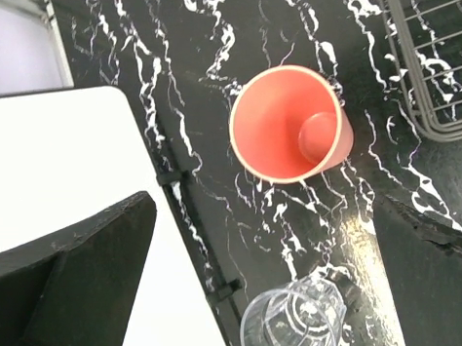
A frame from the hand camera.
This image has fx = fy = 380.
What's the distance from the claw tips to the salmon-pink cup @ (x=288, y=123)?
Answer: About 239 millimetres.
